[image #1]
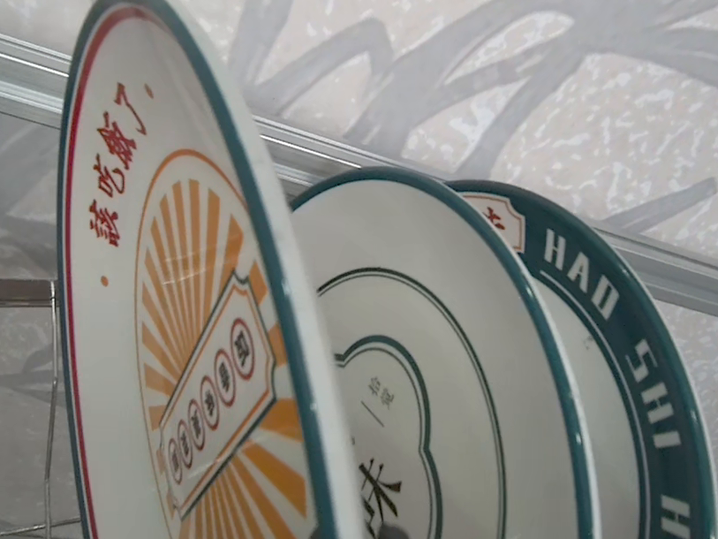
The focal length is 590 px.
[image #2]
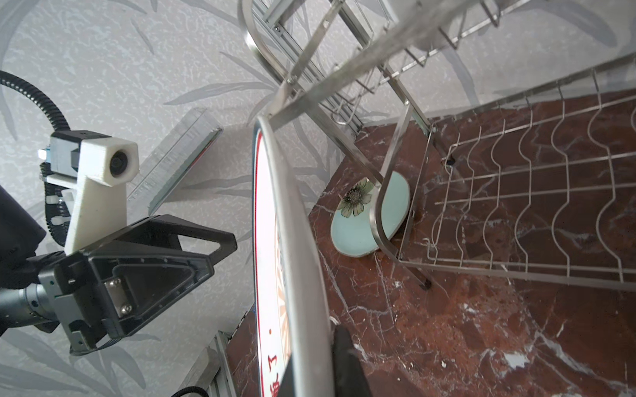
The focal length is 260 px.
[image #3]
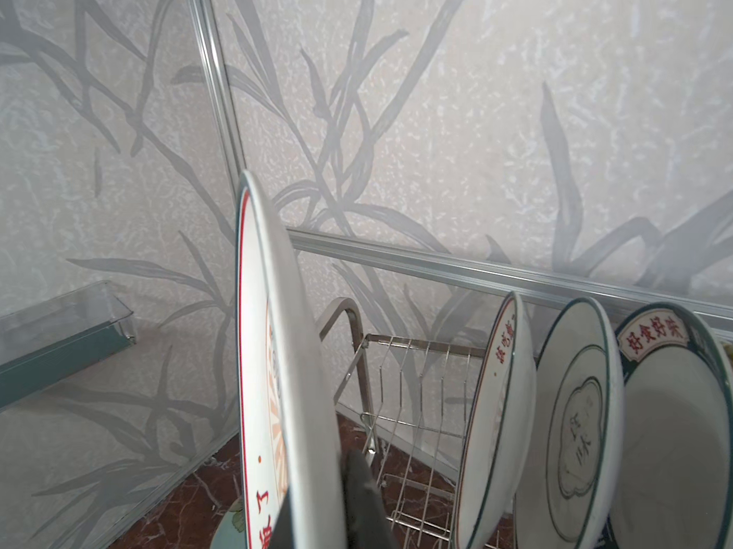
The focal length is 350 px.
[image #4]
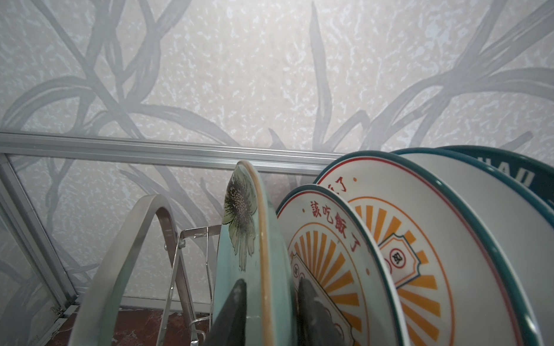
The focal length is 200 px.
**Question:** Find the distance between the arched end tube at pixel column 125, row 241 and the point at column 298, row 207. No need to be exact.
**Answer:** Around 0.14 metres, point to point.

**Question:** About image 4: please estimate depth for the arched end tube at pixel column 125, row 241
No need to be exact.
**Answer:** Roughly 0.12 metres from the viewpoint.

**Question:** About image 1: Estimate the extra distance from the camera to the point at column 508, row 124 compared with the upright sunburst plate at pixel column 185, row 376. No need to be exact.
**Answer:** The gap is 0.21 metres.

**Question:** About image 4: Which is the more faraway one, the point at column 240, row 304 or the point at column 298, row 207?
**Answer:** The point at column 298, row 207, it's more distant.

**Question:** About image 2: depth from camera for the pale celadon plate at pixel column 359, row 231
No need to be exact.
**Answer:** Maybe 0.56 metres.

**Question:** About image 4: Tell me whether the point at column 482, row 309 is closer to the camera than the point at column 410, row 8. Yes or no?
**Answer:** Yes.

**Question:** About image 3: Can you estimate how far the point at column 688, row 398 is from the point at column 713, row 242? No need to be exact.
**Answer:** Around 0.19 metres.

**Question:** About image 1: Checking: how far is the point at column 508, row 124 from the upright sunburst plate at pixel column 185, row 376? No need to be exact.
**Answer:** approx 0.28 metres

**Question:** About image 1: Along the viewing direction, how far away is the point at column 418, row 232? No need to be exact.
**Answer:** The point at column 418, row 232 sits about 0.20 metres away.

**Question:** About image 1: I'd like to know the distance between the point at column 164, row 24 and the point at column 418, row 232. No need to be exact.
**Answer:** Estimated: 0.11 metres.

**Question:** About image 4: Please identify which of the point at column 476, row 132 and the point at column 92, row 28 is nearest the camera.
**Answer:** The point at column 92, row 28 is nearer the lens.

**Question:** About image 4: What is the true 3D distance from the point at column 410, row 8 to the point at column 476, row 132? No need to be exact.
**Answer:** About 0.22 metres apart.

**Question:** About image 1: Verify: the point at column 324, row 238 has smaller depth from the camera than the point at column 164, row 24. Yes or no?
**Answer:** No.

